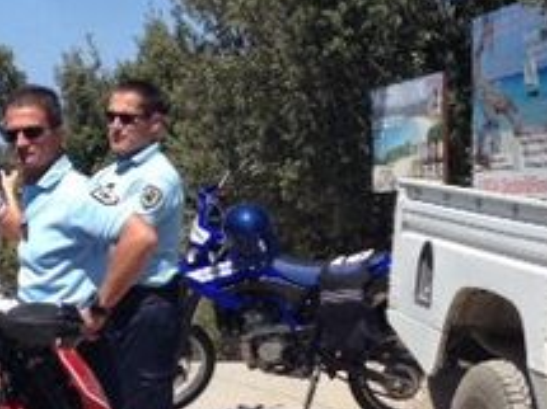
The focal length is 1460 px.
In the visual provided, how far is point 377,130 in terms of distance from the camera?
54.5 feet

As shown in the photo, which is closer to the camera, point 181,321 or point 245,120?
point 181,321

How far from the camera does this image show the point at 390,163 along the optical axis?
634 inches

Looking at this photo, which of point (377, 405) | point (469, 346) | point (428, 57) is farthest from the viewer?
point (428, 57)

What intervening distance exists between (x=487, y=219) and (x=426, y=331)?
31.9 inches

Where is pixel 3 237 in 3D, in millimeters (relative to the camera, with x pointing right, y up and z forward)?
(-1517, -186, 8168)

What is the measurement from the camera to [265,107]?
23207 millimetres

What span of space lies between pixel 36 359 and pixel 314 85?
1880 cm

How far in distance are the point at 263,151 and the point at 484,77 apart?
995cm

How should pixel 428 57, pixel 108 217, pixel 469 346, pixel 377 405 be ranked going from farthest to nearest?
pixel 428 57 > pixel 377 405 > pixel 469 346 > pixel 108 217

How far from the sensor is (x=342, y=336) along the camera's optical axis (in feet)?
29.6

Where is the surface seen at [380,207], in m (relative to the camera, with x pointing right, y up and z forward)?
(1.70, -0.04, 23.33)

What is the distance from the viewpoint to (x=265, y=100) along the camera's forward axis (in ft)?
76.0

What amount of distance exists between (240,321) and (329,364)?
2.58ft

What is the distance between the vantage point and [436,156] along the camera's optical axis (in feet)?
48.8

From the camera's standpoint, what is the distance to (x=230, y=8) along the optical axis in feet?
78.5

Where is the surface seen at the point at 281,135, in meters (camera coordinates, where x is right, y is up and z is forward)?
(0.12, 1.10, 23.32)

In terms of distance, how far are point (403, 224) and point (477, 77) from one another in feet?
24.4

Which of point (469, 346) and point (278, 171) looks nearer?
point (469, 346)

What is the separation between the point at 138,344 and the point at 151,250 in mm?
522

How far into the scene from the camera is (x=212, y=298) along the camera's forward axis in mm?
9635

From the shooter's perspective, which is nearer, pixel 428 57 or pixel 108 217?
pixel 108 217

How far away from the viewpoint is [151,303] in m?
5.64
